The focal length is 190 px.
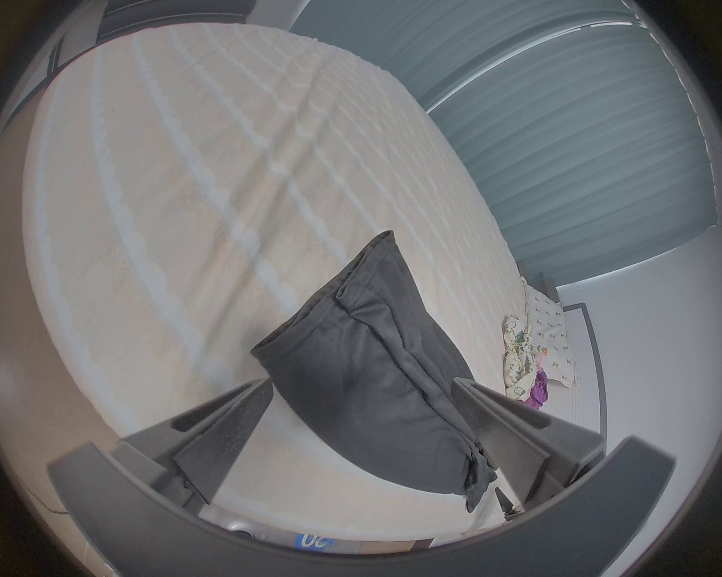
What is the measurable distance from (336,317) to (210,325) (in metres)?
0.10

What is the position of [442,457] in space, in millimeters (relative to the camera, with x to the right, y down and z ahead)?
(118, 243, 215)

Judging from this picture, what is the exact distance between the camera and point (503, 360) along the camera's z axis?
0.49 metres

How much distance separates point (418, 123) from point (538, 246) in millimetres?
1435

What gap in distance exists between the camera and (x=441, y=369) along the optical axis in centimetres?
26.0

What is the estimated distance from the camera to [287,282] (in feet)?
0.53

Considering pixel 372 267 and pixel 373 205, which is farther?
pixel 373 205

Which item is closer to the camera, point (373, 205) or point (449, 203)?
point (373, 205)

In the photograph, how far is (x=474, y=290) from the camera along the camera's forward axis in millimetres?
437

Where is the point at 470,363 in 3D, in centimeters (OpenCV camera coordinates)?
(21.4, 14.5, 33.7)

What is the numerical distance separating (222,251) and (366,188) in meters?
0.21

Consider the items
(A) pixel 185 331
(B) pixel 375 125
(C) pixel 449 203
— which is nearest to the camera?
(A) pixel 185 331

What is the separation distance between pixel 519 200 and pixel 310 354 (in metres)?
1.71

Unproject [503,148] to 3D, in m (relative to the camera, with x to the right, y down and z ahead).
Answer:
(0.975, -0.955, 0.962)

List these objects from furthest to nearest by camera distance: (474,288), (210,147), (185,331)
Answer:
(474,288)
(210,147)
(185,331)

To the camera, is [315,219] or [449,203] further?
[449,203]

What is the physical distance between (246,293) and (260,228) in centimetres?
5.8

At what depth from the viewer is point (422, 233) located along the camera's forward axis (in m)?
0.33

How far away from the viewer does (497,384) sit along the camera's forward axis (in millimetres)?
421

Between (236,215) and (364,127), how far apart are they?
13.10 inches

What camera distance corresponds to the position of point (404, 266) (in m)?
0.24

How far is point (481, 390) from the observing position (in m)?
0.07

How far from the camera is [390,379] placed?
190mm
